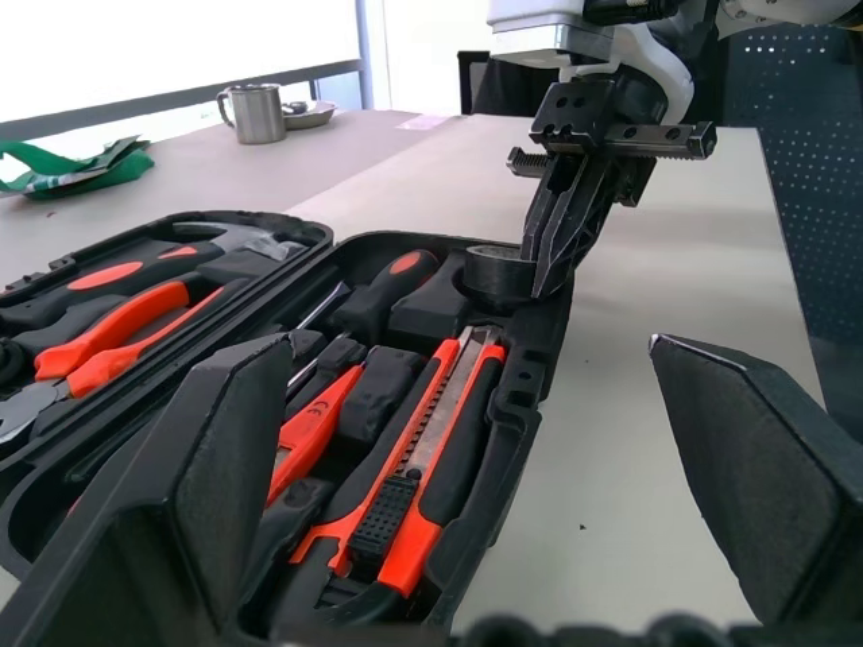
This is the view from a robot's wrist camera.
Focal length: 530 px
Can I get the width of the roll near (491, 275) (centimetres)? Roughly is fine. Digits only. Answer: 4
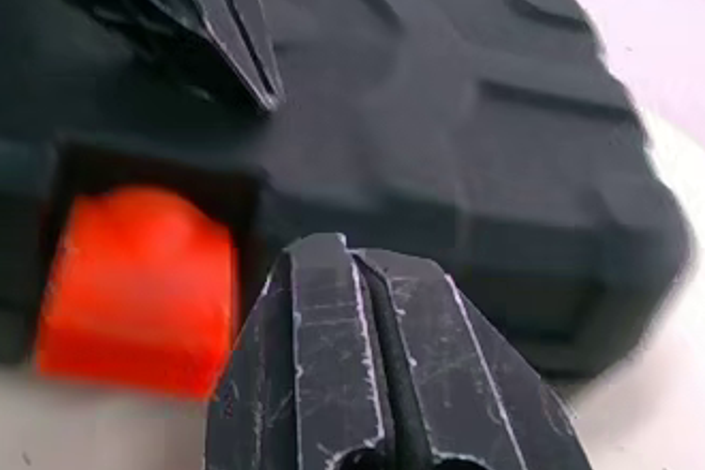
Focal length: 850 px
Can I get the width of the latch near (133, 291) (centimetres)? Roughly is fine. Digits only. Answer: 3
